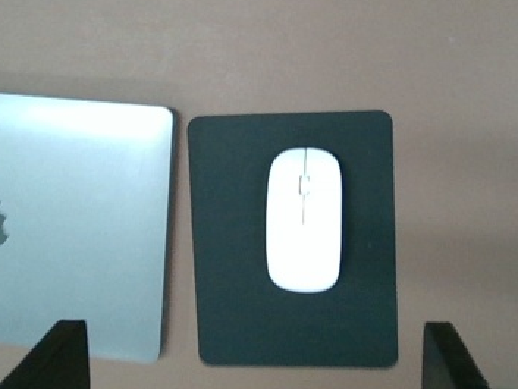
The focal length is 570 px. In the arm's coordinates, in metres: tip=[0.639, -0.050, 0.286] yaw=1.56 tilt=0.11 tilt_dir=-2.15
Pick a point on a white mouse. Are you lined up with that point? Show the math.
White mouse: at (304, 185)
Spot straight below the gripper: (311, 207)
Error right in the picture ~ -0.005 m
Error up in the picture ~ 0.017 m
Picture right, in the arm's axes = (cos(yaw), sin(yaw)) = (cos(1.56), sin(1.56)) = (0.011, 1.000)
Picture up, in the arm's axes = (-sin(yaw), cos(yaw)) = (-1.000, 0.011)
Move = error right * picture right + error up * picture up = -0.005 * (0.011, 1.000) + 0.017 * (-1.000, 0.011) = (-0.017, -0.005) m
New position = tip + move = (0.639, -0.050) + (-0.017, -0.005) = (0.622, -0.055) m
Distance to move = sqrt((-0.017)**2 + (-0.005)**2) = 0.018 m
Lined up (within 0.02 m)? 0.018 < 0.02, so yes
